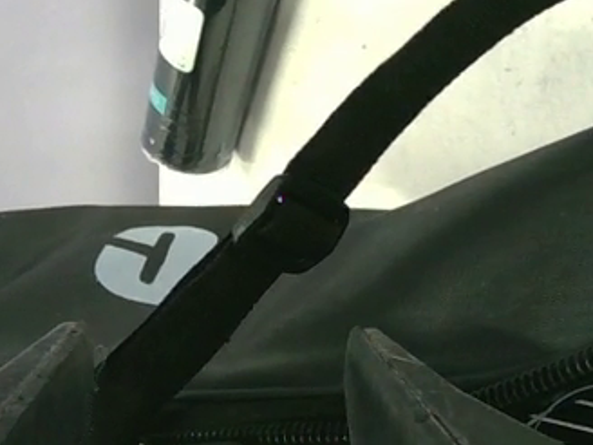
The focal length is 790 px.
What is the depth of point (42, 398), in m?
0.10
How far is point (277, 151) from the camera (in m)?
0.51
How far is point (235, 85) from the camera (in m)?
0.50
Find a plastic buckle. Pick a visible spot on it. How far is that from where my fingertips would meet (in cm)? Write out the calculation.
Where the fingertips would meet: at (216, 341), depth ≈ 14.9 cm
Plastic buckle: at (288, 228), depth ≈ 14.5 cm
Ahead = object depth - fingertip depth = 14.5 - 14.9 = -0.4 cm
Right of the fingertips ≈ 1.3 cm
Down from the fingertips ≈ -2.1 cm
Total distance = √(ahead² + right² + down²) = √((-0.4)² + 1.3² + (-2.1)²) = 2.5 cm
